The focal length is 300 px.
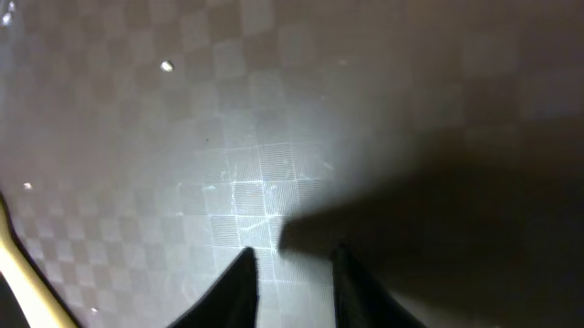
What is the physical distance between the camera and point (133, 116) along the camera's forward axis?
0.121m

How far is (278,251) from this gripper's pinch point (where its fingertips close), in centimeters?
1.3

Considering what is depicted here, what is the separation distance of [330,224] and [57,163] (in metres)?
0.136

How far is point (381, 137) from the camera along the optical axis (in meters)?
0.088

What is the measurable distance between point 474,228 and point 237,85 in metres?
0.086

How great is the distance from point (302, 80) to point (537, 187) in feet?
0.233

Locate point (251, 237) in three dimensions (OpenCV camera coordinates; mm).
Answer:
(-14, 28, 110)

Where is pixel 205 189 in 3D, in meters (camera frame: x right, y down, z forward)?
(-0.032, 0.011, 0.114)

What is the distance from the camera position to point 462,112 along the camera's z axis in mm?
80

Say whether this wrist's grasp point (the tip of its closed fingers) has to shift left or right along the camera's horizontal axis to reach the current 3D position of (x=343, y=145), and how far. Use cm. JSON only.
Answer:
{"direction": "right", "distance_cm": 1.7}

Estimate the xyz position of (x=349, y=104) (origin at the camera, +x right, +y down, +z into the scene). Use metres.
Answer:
(0.018, -0.018, 0.090)

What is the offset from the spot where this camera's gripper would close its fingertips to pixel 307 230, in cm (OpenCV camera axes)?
(0.7, -1.1, 0.7)

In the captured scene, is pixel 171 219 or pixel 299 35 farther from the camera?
pixel 171 219

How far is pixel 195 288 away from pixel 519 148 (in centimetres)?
12.4

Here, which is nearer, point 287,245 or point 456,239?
point 456,239

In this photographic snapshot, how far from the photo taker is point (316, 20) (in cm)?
9.0

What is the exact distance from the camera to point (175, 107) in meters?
0.113

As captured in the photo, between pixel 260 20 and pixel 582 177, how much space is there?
0.324 feet

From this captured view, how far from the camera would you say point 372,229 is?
0.094 metres

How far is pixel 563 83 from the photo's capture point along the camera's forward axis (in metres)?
0.071

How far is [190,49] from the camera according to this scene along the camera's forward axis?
0.350 ft

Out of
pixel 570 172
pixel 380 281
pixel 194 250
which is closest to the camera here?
pixel 570 172

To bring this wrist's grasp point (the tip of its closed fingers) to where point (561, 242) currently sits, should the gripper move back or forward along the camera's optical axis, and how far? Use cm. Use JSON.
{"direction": "back", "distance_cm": 1.8}

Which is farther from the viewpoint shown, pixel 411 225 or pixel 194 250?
pixel 194 250

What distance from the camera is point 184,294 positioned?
0.127m

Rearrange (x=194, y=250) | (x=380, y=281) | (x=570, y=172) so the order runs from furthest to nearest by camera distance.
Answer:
(x=194, y=250) > (x=380, y=281) > (x=570, y=172)
